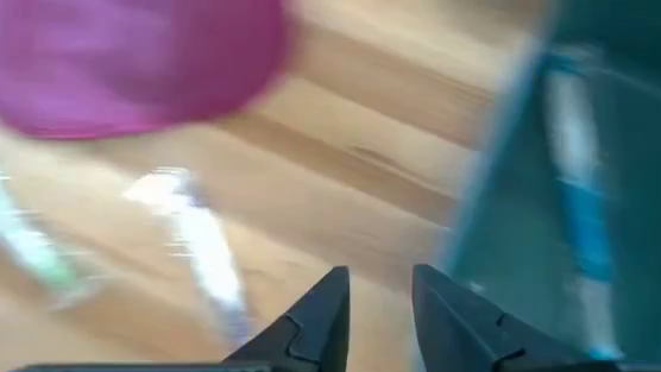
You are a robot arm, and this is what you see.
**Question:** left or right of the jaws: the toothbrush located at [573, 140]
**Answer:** right

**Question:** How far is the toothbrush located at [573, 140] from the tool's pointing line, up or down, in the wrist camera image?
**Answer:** up 19 mm

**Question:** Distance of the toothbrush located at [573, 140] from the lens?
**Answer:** 205 mm

